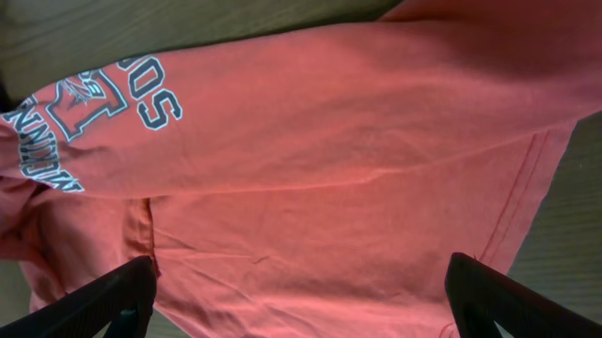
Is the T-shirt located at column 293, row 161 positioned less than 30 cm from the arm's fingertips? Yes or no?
yes
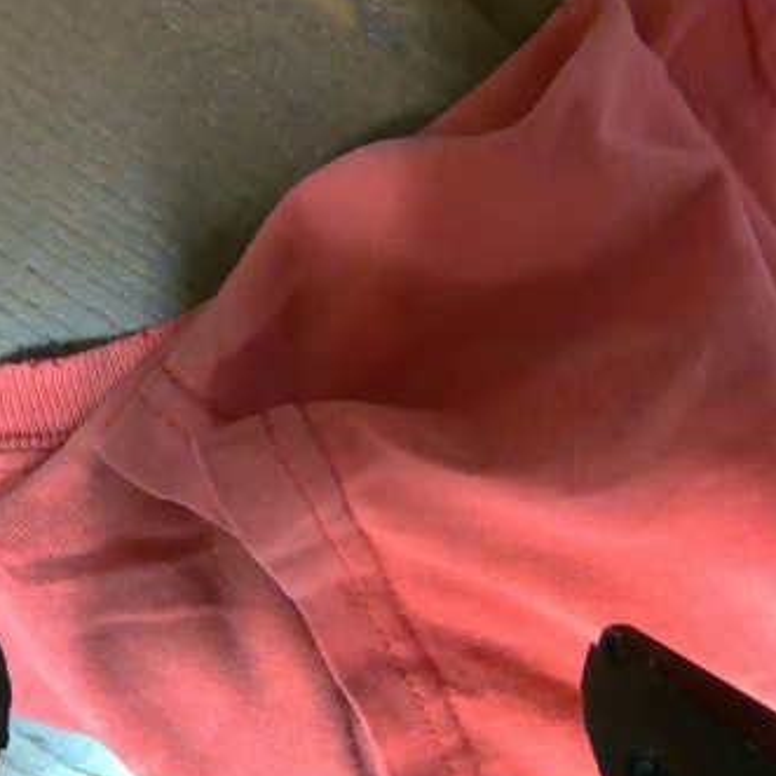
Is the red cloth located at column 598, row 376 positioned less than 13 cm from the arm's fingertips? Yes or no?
yes
